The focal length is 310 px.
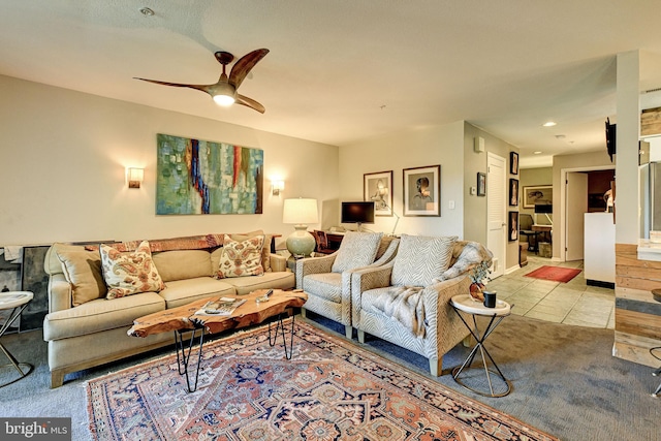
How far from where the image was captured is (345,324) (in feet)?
9.41

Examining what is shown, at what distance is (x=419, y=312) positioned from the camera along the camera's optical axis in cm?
222

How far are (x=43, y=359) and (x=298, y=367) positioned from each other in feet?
6.70

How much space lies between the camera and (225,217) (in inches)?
172

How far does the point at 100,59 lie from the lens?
2564 millimetres

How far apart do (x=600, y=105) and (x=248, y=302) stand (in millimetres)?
4588

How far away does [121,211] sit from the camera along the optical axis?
3545 mm

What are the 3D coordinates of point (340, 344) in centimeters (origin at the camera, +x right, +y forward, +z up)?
(9, 271, -110)

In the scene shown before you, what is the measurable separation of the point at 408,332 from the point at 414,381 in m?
0.35

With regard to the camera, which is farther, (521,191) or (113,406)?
(521,191)

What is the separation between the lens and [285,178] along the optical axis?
16.7ft

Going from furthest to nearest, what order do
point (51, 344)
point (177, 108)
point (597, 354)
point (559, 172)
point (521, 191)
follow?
point (521, 191), point (559, 172), point (177, 108), point (597, 354), point (51, 344)

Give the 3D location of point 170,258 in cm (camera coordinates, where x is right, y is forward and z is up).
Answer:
(-171, 328, -41)

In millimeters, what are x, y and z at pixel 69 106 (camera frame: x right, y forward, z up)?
(-2725, 3201, 1187)

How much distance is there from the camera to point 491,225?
5105mm

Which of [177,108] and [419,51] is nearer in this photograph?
[419,51]

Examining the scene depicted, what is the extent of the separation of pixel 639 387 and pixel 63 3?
446 cm

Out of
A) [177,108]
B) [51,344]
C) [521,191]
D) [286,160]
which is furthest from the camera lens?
[521,191]

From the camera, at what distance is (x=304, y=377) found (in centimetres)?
217

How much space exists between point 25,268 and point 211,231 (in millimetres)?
1848

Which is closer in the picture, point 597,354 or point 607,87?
point 597,354

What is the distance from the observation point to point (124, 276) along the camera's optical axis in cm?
266

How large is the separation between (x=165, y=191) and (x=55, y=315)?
1955 millimetres
